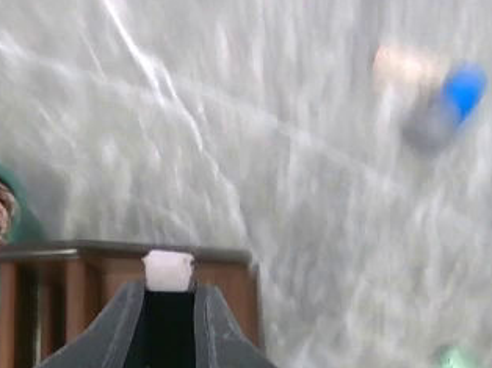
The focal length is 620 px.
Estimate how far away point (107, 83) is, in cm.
46.7
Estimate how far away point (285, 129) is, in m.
0.455
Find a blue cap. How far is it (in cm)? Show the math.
Location: (464, 83)
Endpoints: (449, 73), (477, 101)
Apparent span = √((477 − 449)² + (101 − 73)²) = 40 px
Physical span ≈ 2.9 cm
Distance from the camera = focal length × physical span / apparent span = 620 × 2.9 / 40 = 45.0 cm
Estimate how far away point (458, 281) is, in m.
0.425
